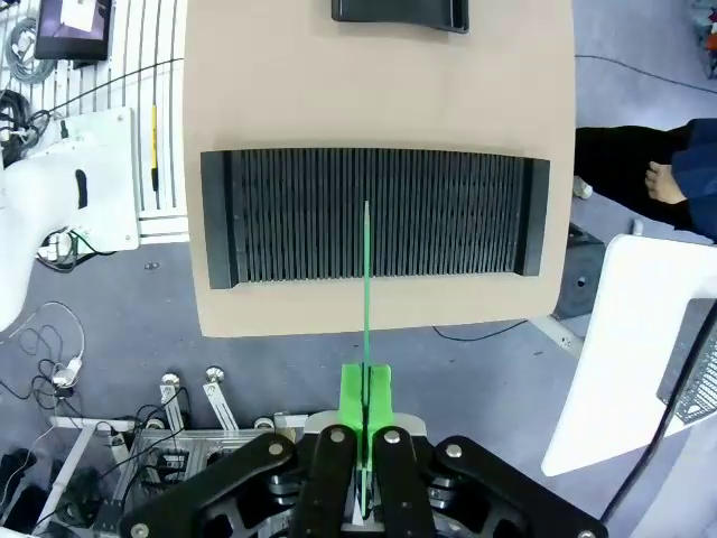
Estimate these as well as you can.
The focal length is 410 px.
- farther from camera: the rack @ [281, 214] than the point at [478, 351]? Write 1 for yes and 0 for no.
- 0
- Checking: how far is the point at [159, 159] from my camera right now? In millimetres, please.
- roughly 601mm
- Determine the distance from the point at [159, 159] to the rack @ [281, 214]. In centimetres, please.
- roughly 27.5cm
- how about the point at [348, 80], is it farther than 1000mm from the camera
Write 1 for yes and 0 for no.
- 0
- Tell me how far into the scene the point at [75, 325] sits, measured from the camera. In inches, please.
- roughly 55.9in
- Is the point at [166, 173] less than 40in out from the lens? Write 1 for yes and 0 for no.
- 1
